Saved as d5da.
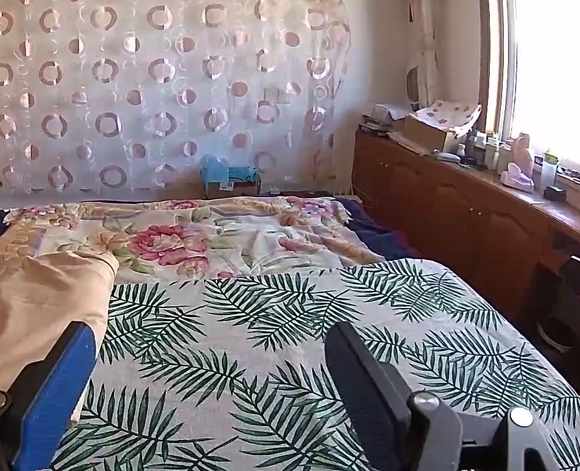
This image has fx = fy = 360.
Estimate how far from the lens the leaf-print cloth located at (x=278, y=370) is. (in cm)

35.8

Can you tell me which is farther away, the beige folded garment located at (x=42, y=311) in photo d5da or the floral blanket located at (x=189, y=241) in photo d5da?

floral blanket

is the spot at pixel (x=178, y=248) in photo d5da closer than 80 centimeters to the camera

nope

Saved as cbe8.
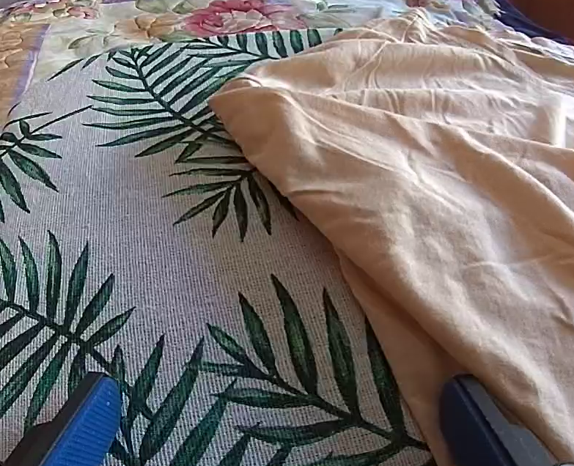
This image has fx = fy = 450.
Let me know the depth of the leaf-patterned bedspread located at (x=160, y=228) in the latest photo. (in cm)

14.9

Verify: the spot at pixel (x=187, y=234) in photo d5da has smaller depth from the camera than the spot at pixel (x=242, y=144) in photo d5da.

yep

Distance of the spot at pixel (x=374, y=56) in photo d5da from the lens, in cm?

219.7

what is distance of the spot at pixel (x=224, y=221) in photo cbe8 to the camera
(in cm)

15.3

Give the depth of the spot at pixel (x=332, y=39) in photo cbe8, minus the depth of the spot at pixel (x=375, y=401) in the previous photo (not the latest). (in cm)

14.1

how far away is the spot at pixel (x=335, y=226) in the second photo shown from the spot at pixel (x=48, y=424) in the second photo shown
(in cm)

9.6

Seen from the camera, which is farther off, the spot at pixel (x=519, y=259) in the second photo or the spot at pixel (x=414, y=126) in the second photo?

spot at pixel (x=414, y=126) in the second photo

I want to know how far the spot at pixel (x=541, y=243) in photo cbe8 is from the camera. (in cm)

13.1

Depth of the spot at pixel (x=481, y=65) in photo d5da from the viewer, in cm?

174.2

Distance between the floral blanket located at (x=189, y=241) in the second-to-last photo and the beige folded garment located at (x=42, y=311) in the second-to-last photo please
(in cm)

87.4

